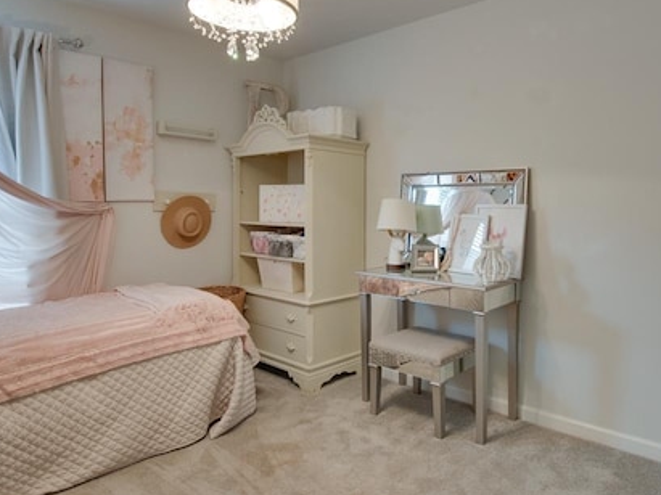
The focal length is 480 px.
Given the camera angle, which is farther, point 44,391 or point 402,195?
point 402,195

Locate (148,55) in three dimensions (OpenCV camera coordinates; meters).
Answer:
(-1.20, -1.30, 3.34)

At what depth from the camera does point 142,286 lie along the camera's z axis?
3218 millimetres

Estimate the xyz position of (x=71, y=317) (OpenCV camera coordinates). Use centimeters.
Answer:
(-122, 33, 254)

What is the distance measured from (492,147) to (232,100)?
2084mm

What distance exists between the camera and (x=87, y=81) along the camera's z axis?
3102 millimetres

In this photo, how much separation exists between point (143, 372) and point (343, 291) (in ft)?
4.42

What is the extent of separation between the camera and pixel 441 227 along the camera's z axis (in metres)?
2.83

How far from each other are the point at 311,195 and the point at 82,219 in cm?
134

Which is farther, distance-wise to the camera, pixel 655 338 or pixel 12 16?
pixel 12 16

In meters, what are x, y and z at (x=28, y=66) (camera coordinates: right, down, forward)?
(-1.63, -1.01, 2.84)

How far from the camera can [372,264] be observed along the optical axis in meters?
3.43

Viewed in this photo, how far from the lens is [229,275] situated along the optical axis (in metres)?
3.84

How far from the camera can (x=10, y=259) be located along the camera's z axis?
286 centimetres

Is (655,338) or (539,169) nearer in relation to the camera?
(655,338)

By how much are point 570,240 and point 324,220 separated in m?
1.55

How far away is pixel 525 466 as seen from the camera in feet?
6.99

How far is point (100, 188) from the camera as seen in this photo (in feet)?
10.5

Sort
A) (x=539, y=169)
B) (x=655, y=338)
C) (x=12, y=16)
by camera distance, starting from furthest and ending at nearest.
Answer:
(x=12, y=16), (x=539, y=169), (x=655, y=338)

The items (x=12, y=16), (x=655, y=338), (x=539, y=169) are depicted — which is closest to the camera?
(x=655, y=338)

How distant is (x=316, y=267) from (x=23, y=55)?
200 cm

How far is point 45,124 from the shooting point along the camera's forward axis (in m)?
2.87

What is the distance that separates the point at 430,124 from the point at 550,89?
803 millimetres
